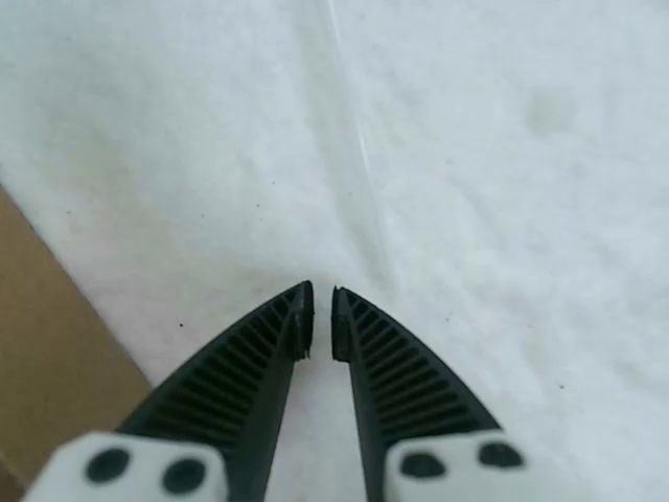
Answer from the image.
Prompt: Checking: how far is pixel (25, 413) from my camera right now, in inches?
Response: 4.3 inches.

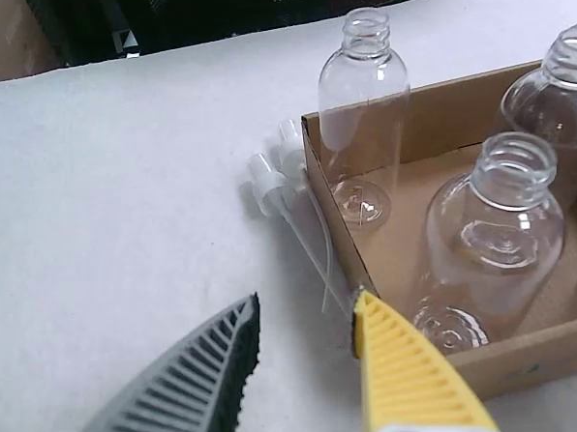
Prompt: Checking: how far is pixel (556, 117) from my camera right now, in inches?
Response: 6.4 inches.

